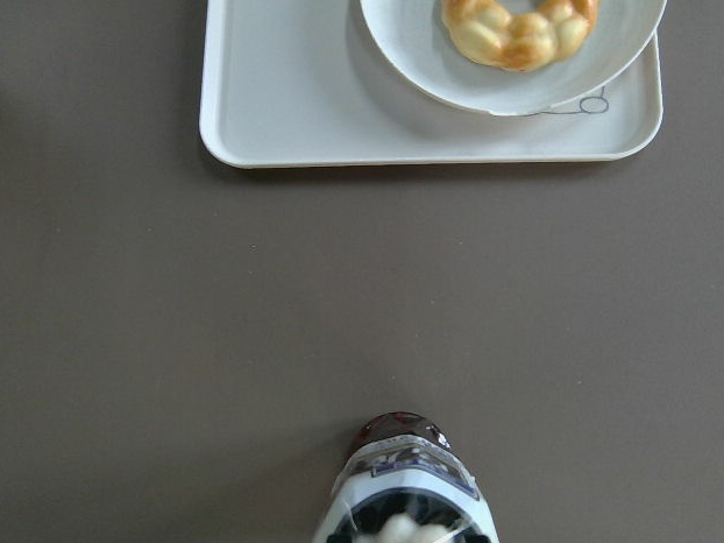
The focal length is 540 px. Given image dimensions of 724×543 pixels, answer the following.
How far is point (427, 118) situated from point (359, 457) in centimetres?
22.6

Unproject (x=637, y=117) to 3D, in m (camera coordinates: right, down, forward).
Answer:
(0.179, -0.100, 0.350)

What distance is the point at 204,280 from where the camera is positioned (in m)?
0.37

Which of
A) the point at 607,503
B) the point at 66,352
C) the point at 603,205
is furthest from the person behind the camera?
the point at 66,352

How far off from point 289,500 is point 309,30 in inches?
12.63

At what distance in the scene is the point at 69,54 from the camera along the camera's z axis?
408 mm

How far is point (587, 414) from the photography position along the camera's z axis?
1.075 feet

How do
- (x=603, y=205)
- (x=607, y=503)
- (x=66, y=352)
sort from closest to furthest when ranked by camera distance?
(x=607, y=503)
(x=603, y=205)
(x=66, y=352)

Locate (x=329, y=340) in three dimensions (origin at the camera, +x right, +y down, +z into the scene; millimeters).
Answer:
(-21, 45, 352)

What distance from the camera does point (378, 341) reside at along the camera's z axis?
348 millimetres

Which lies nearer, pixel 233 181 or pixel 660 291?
pixel 660 291

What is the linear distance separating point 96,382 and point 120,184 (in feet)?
0.46

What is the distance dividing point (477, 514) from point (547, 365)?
0.16 m

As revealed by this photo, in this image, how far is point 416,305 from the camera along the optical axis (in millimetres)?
349

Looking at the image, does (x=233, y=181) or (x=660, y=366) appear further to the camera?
(x=233, y=181)

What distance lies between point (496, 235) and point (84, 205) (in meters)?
0.29

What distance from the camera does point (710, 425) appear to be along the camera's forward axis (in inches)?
12.55

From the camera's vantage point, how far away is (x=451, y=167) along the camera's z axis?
361 mm

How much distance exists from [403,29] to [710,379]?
0.30 metres

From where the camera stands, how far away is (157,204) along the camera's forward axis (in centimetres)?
38.1

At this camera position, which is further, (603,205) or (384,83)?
(384,83)

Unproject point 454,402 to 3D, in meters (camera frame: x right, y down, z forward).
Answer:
(0.058, 0.082, 0.337)

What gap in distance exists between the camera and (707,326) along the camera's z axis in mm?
327
